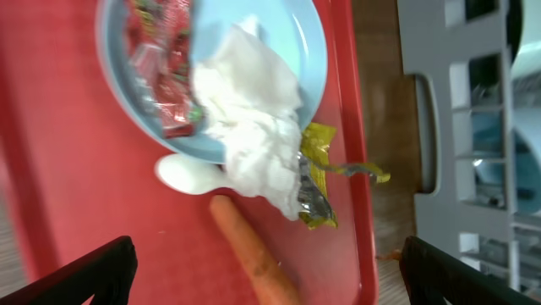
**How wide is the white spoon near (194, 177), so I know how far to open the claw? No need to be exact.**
Close to 3 cm.

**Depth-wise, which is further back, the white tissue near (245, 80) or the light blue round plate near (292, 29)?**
That would be the light blue round plate.

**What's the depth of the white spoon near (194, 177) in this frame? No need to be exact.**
23 cm from the camera.

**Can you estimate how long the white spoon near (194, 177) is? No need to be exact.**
My estimate is 6 cm.

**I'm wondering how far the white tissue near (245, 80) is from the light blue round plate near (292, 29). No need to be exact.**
They're about 10 cm apart.

